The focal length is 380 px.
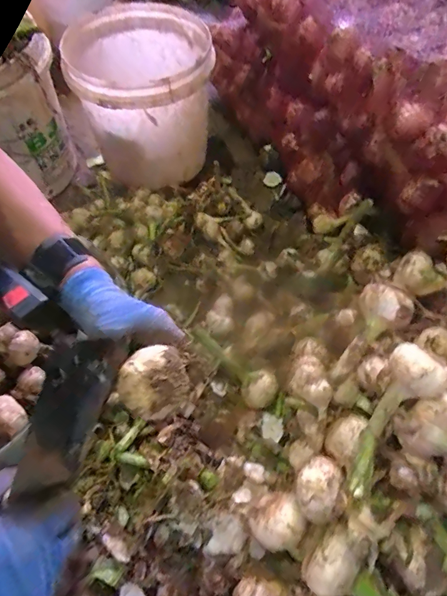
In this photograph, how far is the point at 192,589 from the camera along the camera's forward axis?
1.391ft

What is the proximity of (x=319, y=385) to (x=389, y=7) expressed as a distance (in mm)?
518

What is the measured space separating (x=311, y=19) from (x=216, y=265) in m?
0.395

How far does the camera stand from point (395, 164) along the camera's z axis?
0.522 m

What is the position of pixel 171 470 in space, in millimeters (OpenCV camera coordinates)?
(-61, 202, 447)

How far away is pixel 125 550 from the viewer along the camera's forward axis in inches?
17.06

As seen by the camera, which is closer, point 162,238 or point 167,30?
point 162,238

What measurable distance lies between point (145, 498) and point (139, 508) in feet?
0.043

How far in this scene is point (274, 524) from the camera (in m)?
0.391

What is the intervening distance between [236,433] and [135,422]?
5.20 inches

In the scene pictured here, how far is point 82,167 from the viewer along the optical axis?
0.818m

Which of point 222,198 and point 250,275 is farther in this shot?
point 222,198

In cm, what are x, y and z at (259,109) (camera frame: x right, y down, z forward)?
(7.4, -39.5, 79.3)

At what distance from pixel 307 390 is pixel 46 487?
260mm

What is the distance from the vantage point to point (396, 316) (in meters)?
0.413

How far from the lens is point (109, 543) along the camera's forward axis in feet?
1.433

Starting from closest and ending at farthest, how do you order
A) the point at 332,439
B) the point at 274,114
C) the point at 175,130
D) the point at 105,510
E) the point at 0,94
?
the point at 332,439 < the point at 105,510 < the point at 0,94 < the point at 175,130 < the point at 274,114

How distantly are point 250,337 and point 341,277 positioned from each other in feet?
0.568

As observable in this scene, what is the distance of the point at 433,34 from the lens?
1.595 ft

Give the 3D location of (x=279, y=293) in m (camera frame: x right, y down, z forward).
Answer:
(0.089, -0.008, 0.611)

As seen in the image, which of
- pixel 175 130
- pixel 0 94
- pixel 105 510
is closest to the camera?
pixel 105 510

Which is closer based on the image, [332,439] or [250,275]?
[332,439]

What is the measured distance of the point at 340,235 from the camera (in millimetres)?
602
